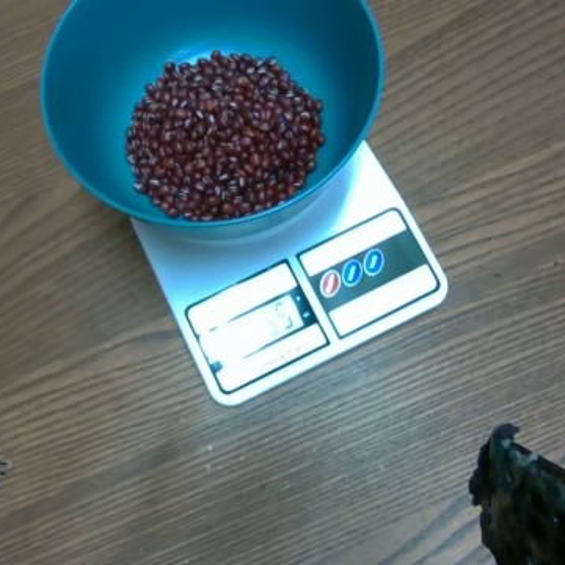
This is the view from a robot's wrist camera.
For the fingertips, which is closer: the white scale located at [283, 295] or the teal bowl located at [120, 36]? white scale
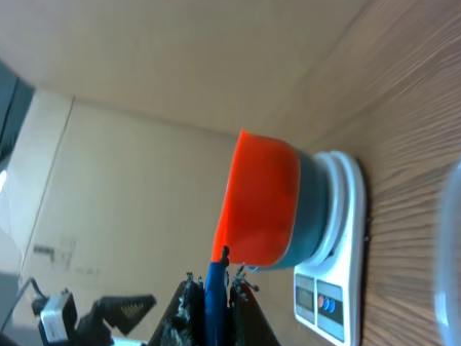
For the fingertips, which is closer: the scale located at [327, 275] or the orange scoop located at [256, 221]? orange scoop
